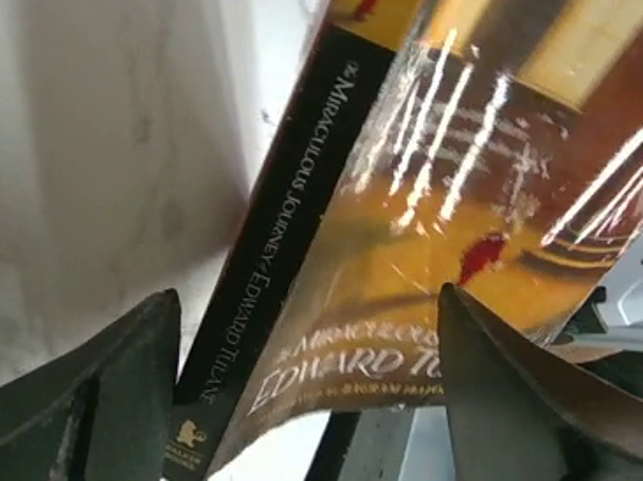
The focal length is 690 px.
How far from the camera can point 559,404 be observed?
8.5 centimetres

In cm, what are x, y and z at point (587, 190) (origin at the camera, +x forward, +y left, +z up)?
(16.1, -6.2, 1.2)

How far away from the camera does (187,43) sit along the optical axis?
21.0 cm

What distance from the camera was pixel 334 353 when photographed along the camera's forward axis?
0.16 m

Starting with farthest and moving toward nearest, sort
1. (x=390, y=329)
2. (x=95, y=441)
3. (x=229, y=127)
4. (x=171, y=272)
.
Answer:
(x=229, y=127) → (x=171, y=272) → (x=390, y=329) → (x=95, y=441)

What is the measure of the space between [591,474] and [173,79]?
0.555 ft

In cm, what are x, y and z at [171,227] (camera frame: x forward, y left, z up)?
(20.5, 4.5, 0.4)

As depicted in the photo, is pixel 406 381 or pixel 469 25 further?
pixel 406 381

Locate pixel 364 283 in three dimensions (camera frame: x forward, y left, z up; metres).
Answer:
(0.150, -0.009, -0.009)

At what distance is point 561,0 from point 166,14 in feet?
0.37

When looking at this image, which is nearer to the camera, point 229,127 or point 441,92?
point 441,92

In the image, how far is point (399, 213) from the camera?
14.4 centimetres

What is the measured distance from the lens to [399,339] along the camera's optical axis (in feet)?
0.55

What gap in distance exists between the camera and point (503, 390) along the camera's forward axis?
3.76 inches

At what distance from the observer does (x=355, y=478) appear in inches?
16.38

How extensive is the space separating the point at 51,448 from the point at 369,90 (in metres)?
0.07

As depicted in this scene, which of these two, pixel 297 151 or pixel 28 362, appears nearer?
pixel 297 151

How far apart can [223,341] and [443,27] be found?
0.07 m

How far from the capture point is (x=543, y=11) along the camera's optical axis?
13.6 centimetres

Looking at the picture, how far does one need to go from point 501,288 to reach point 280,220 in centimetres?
7.4

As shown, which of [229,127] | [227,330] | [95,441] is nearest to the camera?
[95,441]

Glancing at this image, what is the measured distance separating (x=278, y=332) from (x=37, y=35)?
0.276 feet

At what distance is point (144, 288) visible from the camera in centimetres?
19.3
